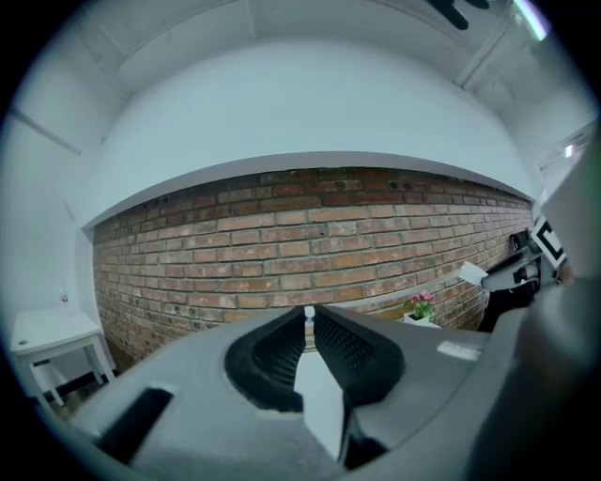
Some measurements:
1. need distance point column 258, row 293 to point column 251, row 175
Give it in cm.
46.2 cm.
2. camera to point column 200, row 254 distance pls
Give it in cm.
49.2 cm.
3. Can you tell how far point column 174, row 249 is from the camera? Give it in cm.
49.2 cm.
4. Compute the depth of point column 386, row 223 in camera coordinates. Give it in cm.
51.1 cm.
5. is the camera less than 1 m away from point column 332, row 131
Yes.
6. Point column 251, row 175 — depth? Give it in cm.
52.9 cm.
